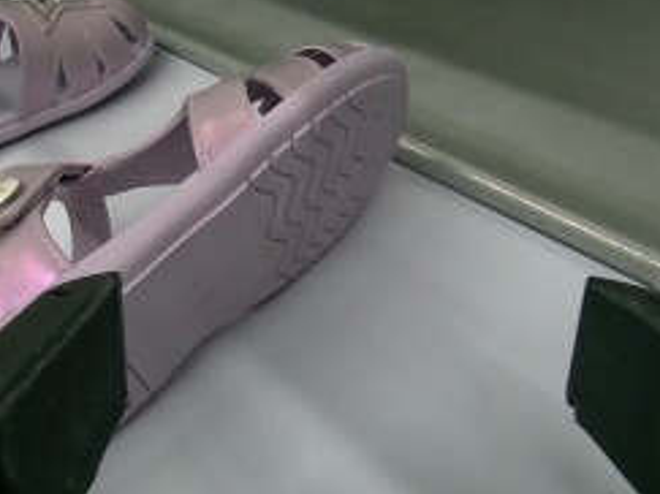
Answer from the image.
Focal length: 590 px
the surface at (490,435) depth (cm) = 15.8
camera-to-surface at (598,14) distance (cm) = 30.3
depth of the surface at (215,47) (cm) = 30.4
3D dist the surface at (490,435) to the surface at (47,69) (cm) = 23.7
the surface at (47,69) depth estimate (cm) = 26.0
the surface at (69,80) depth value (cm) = 26.6
